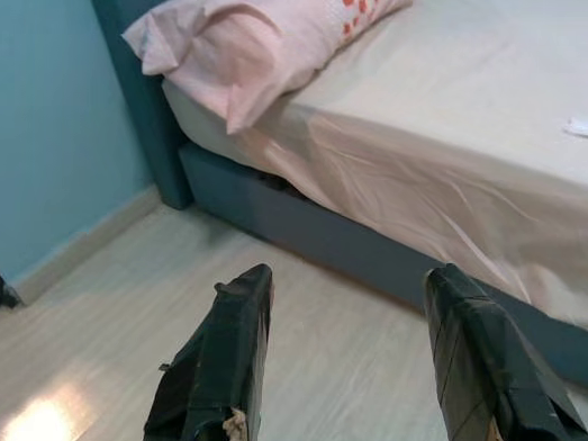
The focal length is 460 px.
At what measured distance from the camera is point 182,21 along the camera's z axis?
2.589 ft

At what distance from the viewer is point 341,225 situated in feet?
2.848

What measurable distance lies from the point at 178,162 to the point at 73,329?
429 millimetres

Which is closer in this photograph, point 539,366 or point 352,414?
point 539,366

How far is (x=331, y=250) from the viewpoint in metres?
0.942

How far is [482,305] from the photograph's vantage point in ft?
0.267

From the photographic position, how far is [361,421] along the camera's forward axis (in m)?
0.785

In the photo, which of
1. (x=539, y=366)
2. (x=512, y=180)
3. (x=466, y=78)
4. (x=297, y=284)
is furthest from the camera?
(x=297, y=284)

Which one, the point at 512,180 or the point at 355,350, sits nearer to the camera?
the point at 512,180

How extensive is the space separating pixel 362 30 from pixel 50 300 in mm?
887

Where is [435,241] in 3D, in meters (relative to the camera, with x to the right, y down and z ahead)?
(0.234, 0.034, 0.752)

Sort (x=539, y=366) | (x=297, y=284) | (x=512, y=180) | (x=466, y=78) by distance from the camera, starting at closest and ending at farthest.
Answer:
(x=539, y=366) < (x=512, y=180) < (x=466, y=78) < (x=297, y=284)

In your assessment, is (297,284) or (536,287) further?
(297,284)

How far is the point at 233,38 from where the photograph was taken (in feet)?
2.445

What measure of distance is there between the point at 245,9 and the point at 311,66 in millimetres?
142

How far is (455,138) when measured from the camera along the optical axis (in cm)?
66.6

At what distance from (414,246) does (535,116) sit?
10.92 inches

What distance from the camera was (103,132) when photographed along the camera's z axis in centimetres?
100.9

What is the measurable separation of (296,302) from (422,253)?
31.0cm

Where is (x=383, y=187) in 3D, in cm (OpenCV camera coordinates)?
(14.9, -5.5, 75.5)

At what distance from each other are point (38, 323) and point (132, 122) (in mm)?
485

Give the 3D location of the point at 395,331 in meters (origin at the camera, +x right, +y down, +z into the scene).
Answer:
(0.203, 0.222, 0.913)

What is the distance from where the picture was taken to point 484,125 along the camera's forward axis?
0.686 meters
